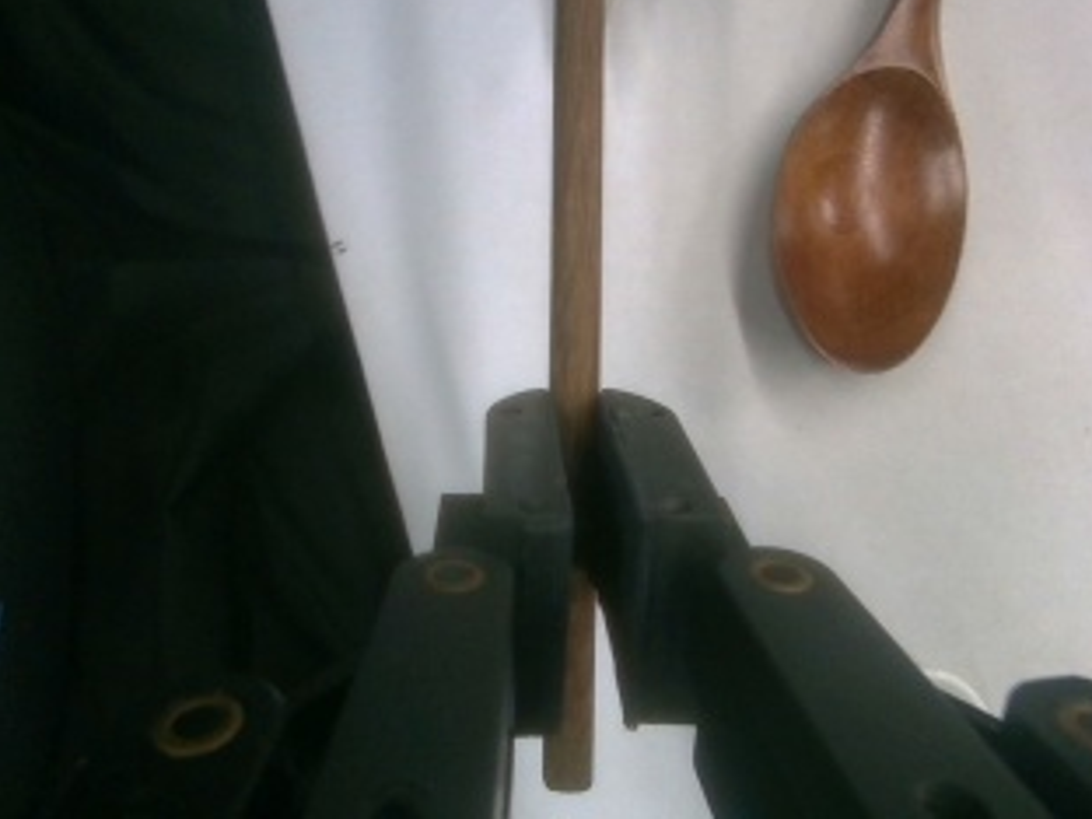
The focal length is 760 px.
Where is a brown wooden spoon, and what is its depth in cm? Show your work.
Position in the image: (869, 190)
Edge pixels: (782, 175), (964, 175)
Size in the image = 964 − 782 = 182 px
Actual size ≈ 3.5 cm
Distance = focal length × actual size ÷ size in the image = 760 × 3.5 ÷ 182 = 14.6 cm
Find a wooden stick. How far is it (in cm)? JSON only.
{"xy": [582, 253], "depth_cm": 8.6}
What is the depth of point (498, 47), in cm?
16.3
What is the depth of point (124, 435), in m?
0.20
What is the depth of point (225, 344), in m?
0.20
